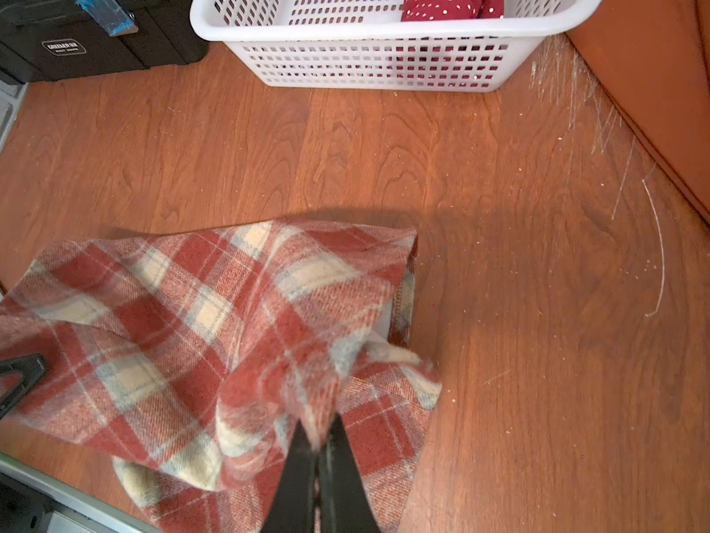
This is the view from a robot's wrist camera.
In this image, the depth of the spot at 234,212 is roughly 34.2 cm.
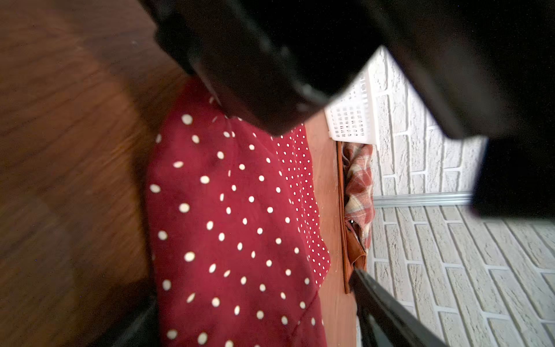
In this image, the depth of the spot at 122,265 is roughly 8.0 cm.
